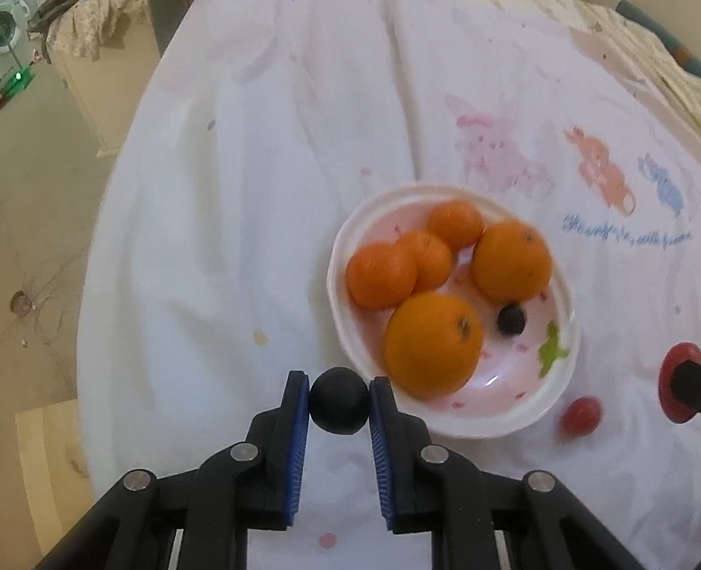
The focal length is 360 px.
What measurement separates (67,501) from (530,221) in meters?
0.812

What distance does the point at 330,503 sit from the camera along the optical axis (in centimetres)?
17.4

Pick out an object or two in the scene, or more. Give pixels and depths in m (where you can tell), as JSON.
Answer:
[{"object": "small red cherry tomato", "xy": [581, 416], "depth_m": 0.206}, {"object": "floor", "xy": [18, 249]}, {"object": "tablecloth", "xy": [277, 157], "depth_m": 0.280}, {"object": "white bowl", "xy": [508, 422], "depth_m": 0.197}]

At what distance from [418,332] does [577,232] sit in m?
0.232

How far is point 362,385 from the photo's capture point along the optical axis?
11.6 cm

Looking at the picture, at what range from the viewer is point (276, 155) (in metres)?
0.280

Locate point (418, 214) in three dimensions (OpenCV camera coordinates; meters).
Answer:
(0.054, -0.056, 0.274)

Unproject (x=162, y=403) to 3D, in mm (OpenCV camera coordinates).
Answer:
(-106, 67, 173)

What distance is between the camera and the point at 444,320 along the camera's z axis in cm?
18.8

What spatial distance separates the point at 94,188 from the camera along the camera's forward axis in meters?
0.852

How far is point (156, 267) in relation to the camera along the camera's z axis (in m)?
0.214

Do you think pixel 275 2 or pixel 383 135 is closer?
pixel 383 135

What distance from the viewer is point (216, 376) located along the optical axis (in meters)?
0.188

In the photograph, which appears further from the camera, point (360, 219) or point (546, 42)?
point (546, 42)

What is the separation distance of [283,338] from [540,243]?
0.624 ft

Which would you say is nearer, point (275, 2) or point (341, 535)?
point (341, 535)

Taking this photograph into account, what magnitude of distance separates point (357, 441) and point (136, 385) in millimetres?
139

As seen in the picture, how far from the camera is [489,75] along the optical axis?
16.31 inches
